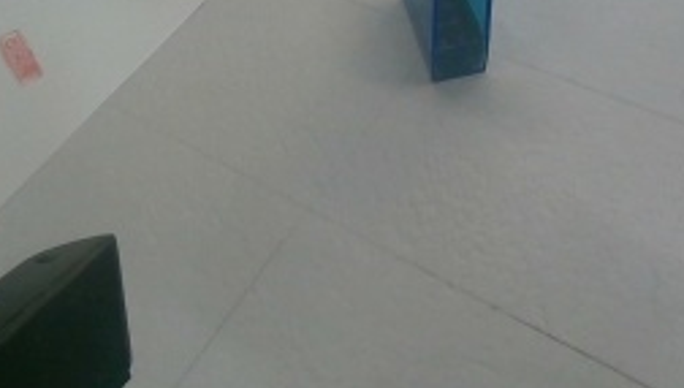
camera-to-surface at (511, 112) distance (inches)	8.3
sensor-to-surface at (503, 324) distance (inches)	6.8
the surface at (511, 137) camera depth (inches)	8.1
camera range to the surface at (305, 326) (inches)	7.2
